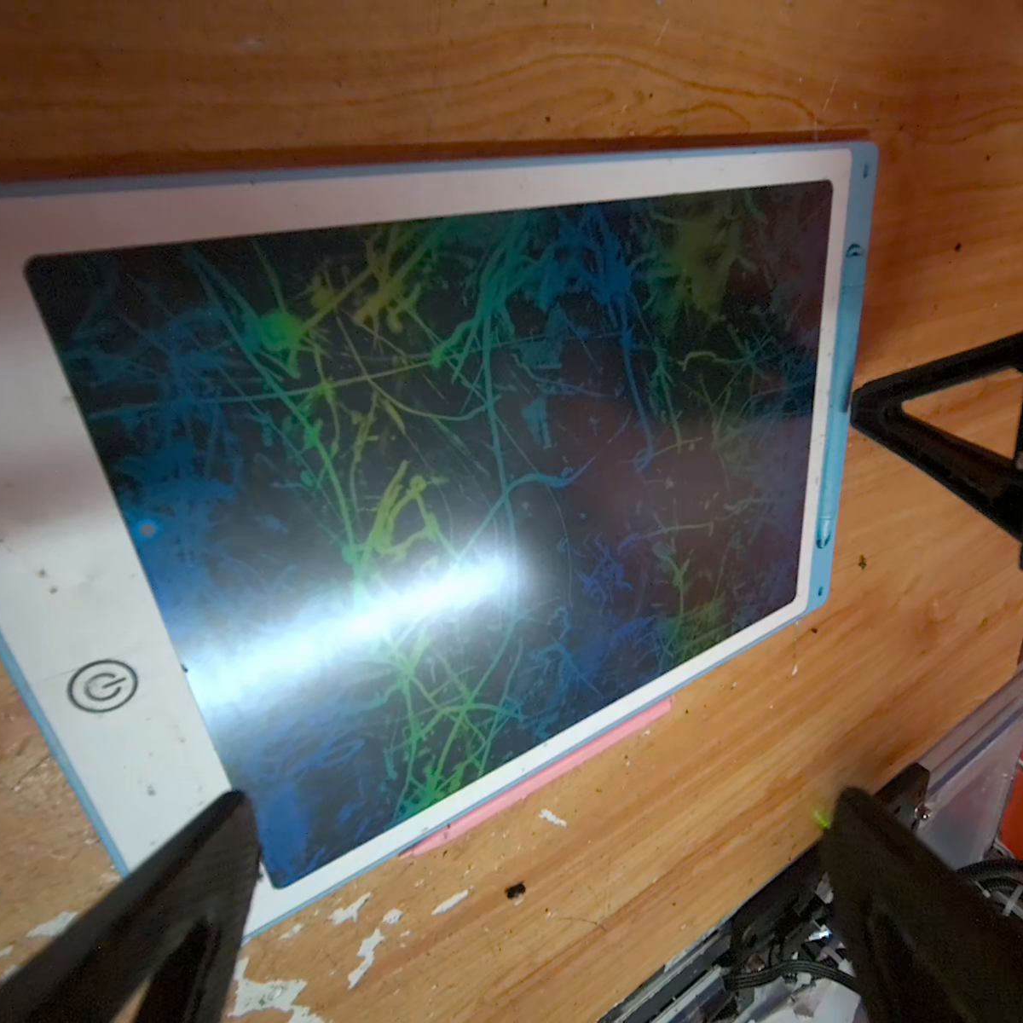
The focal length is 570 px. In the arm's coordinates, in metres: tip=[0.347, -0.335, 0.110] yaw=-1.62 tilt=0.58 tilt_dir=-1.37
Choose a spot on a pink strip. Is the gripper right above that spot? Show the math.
Pink strip: pixel (655, 712)
Where the gripper would land: (379, 601)
Gap right in the picture ≈ 0.110 m
Gap up in the picture ≈ -0.082 m
Picture right, in the arm's axes = (cos(yaw), sin(yaw)) = (cos(-1.62), sin(-1.62)) = (-0.049, -0.999)
Picture up, in the arm's axes = (-sin(yaw), cos(yaw)) = (0.999, -0.049)
Move = gap right · picture right + gap up · picture up = 0.110 · (-0.049, -0.999) + (-0.082) · (0.999, -0.049) = (-0.087, -0.106) m
New position = tip + move = (0.347, -0.335) + (-0.087, -0.106) = (0.260, -0.441) m
Length of the move = √((-0.087)² + (-0.106)²) = 0.137 m
Lined up (within 0.02 m)? 0.137 ≥ 0.02, so no
